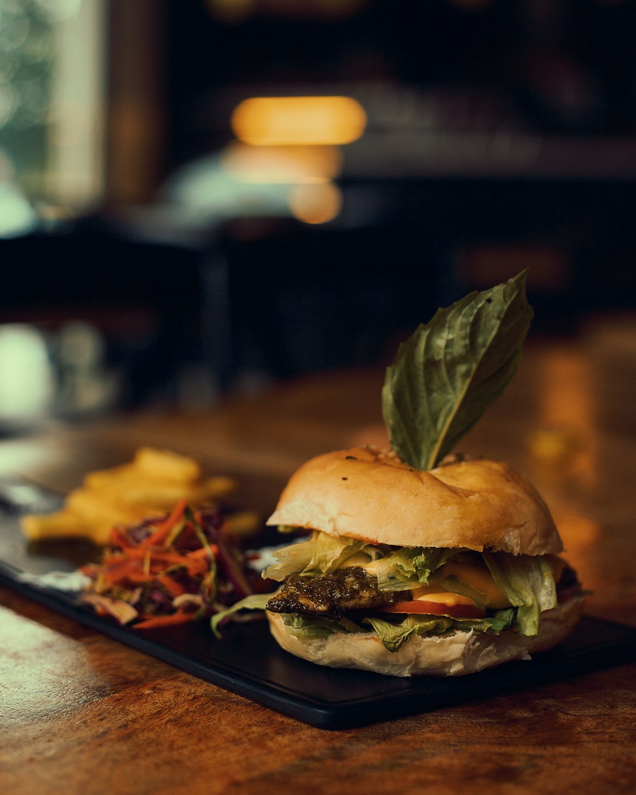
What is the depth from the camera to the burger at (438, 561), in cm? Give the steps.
Edge pixels: (266, 605), (583, 605)
True size across the view ≈ 10.3 cm
Apparent size = 583 - 266 = 317 px
Focal length ≈ 1720 px
Depth = focal length * true size / apparent size = 1720 * 10.3 / 317 = 55.9 cm
